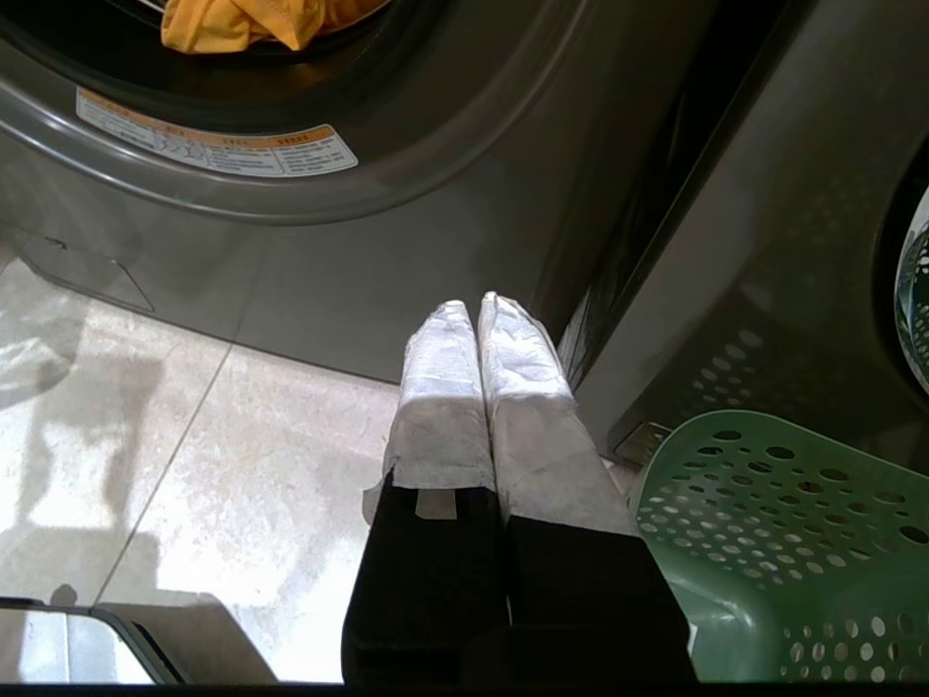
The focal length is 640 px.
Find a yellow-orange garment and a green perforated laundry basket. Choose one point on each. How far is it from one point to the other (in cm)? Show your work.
Yellow-orange garment: pixel (220, 18), depth: about 49.3 cm
Green perforated laundry basket: pixel (855, 575), depth: about 54.8 cm
Gap across the image: about 69.7 cm
Depth gap = 54.8 - 49.3 = 5.5 cm
Straight-line distance = sqrt(gap across the image^2 + depth gap^2) = sqrt(69.7^2 + 5.5^2) = 69.9 cm
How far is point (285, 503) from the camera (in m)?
0.713
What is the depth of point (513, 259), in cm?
49.6
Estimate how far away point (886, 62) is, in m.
0.273
